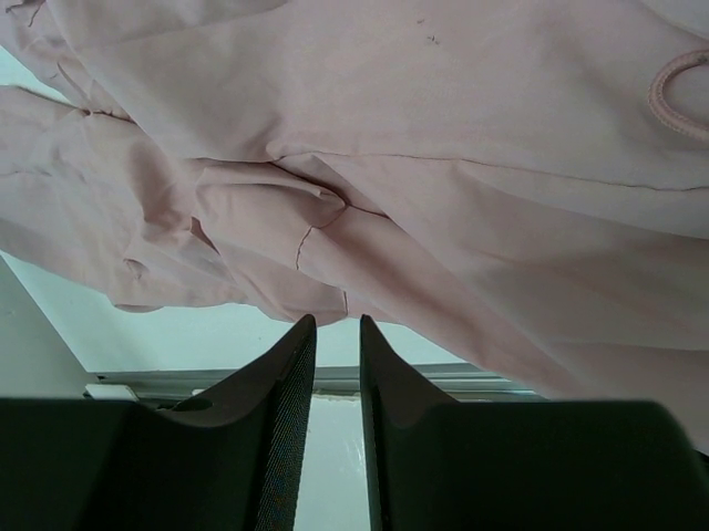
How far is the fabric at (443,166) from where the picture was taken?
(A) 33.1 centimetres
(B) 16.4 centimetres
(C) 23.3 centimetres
(C) 23.3 centimetres
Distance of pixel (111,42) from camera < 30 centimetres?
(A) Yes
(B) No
(A) Yes
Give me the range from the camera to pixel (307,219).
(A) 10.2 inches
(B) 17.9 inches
(A) 10.2 inches
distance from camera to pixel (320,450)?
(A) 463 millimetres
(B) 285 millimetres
(A) 463 millimetres
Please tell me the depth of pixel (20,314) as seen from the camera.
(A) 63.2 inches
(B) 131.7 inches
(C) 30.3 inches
(C) 30.3 inches
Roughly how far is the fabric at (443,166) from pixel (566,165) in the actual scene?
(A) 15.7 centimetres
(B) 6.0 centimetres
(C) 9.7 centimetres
(B) 6.0 centimetres
